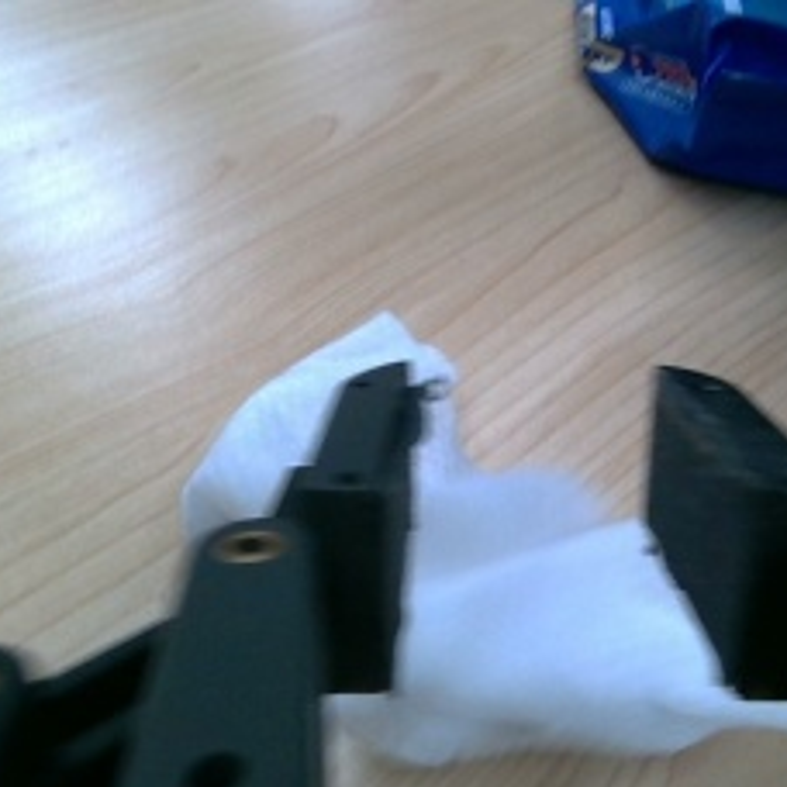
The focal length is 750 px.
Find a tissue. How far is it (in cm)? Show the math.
Location: (512, 598)
Endpoints: (349, 730), (595, 498)
Apparent span = √((595 - 349)² + (730 - 498)²) = 338 px
Real span ≈ 7.4 cm
Depth = focal length × real span / apparent span = 750 × 7.4 / 338 = 16.4 cm
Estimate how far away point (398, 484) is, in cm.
8.1
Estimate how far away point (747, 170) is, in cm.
23.7
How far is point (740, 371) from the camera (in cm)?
20.1
